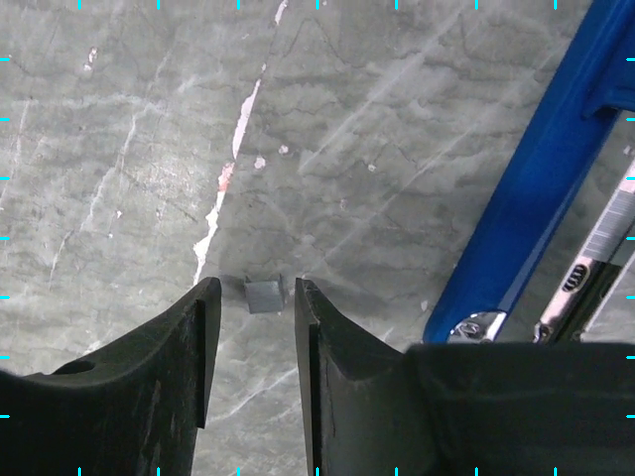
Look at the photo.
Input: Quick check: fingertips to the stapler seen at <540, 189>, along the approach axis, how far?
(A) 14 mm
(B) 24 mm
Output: (A)
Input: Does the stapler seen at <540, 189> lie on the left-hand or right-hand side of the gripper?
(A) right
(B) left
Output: (A)
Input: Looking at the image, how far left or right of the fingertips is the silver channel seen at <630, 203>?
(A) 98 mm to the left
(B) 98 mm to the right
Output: (B)
